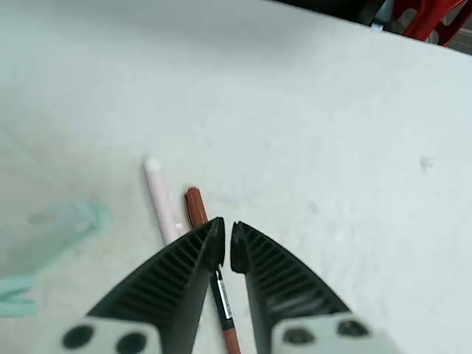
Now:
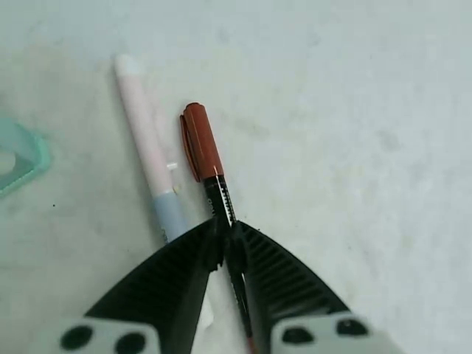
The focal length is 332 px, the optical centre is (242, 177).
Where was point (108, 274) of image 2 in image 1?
hidden
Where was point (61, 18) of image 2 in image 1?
[111, 134]
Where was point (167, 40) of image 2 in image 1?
[177, 147]
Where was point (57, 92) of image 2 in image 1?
[109, 180]
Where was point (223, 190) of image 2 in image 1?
hidden
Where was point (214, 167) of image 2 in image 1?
hidden
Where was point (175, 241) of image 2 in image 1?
on the gripper
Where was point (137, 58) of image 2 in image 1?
[158, 159]
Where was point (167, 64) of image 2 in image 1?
[176, 162]
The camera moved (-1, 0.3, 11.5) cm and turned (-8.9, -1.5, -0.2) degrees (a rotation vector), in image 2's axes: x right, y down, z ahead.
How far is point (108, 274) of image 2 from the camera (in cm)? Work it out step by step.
In image 1: hidden, so can't triangulate
Estimated depth ≈ 16.7 cm
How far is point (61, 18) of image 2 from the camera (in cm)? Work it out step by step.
In image 1: (111, 134)
Lens distortion: small
Corrected for the turn = (111, 134) rotated by (8.9, 1.5, 0.2) degrees = (117, 80)
Parallax in y = 80 - 18 = 62 px
Pixels from centre = 80 - 177 = -97 px
Depth = (focal length · move down - pixels from centre · move ahead) / parallax = (332 · 0.3 - (-97) · 11.5) / 62 = (99.6 - (-1115.5)) / 62 = 1215.1 / 62 = 19.6 cm
